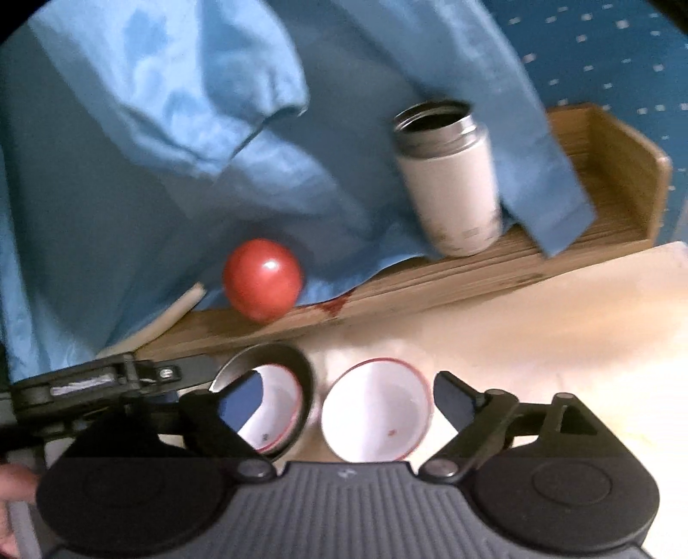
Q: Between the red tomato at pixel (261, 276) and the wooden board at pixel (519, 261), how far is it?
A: 20.2cm
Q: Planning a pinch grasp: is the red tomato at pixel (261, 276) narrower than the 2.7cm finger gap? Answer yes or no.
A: no
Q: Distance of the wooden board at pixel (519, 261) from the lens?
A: 21.7cm
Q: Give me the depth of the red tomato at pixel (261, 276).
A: 24.9cm
